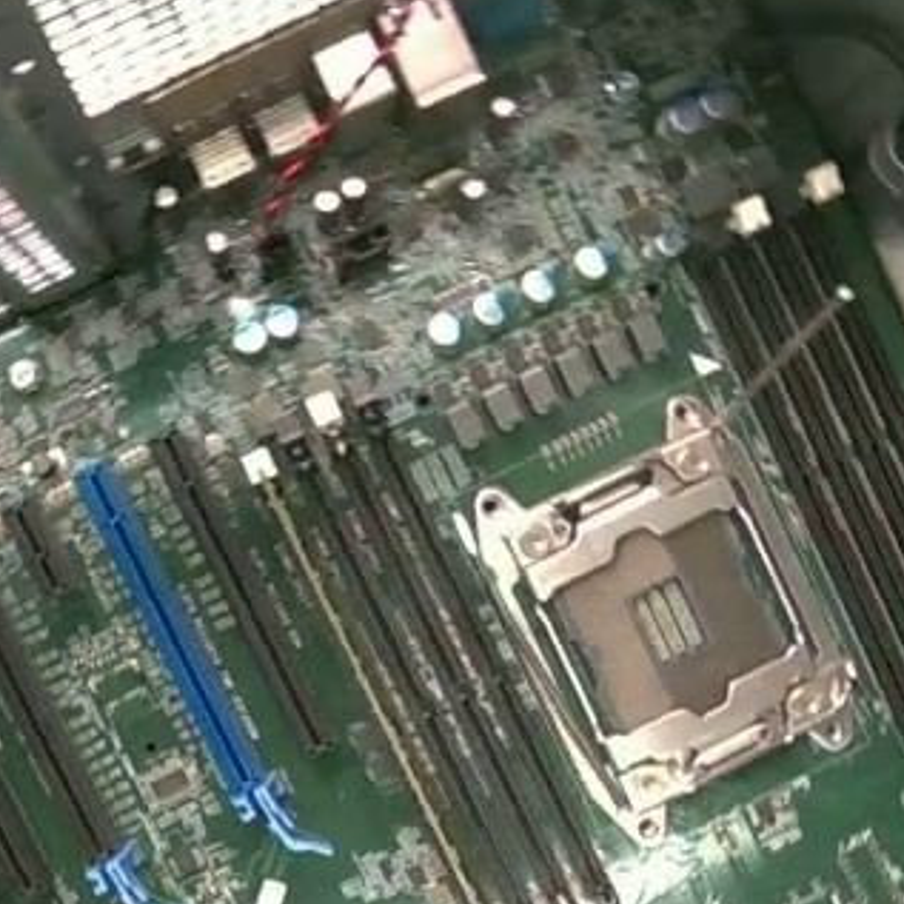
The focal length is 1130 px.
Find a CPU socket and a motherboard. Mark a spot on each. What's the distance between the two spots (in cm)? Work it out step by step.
CPU socket: at (663, 605), depth: about 29.5 cm
Motherboard: at (480, 554), depth: about 29.2 cm
Difference in the image plane: about 5.0 cm
Depth difference = 29.5 - 29.2 = 0.3 cm
Total distance = sqrt(difference in the image plane^2 + depth difference^2) = sqrt(5.0^2 + 0.3^2) = 5.0 cm
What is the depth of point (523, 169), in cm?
29.0
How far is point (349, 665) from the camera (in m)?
0.291
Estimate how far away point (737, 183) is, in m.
0.291
